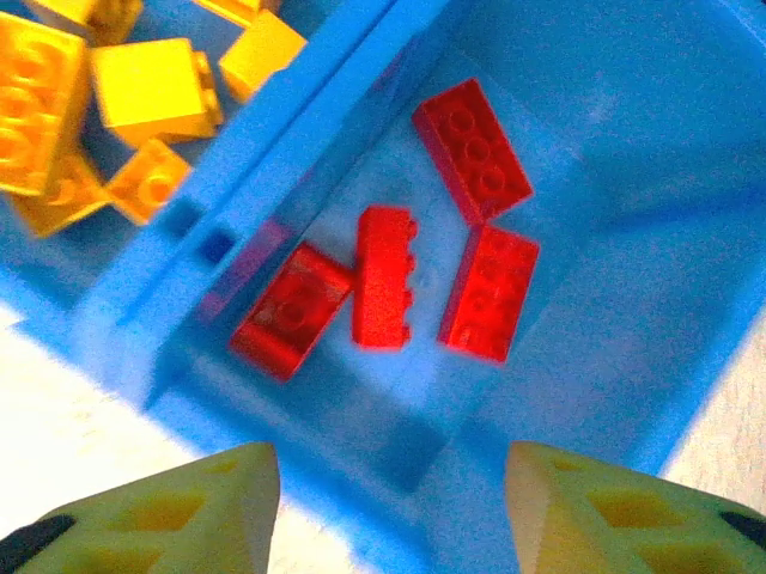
Calling sorted(objects, key=lambda o: o.y) on pixel coordinates with y pointing down, which is last, the glossy red studded brick at pixel (280,331) or the yellow lego at pixel (156,86)?
Options: the glossy red studded brick | the yellow lego
-> the glossy red studded brick
Drawing a vertical divider line midway between the red lego at pixel (459,126) and the glossy red studded brick at pixel (280,331), which side of it is the red lego at pixel (459,126) on, left or right?
Options: left | right
-> right
Suppose the red lego at pixel (459,126) was accidentally set down in the yellow lego at pixel (156,86)'s spot. To return it, should it go right or left in this view?
Options: right | left
-> right
A mislabeled point sits on the glossy red studded brick at pixel (280,331) although it was supposed to mark the yellow lego at pixel (156,86). Is the mistake an offset to the left or right?
Options: left | right
-> right
Viewing this photo on a small screen that starts at the top and scrolls down, which of the yellow lego at pixel (156,86) or the glossy red studded brick at pixel (280,331) comes into view last?
Options: the yellow lego | the glossy red studded brick
-> the glossy red studded brick
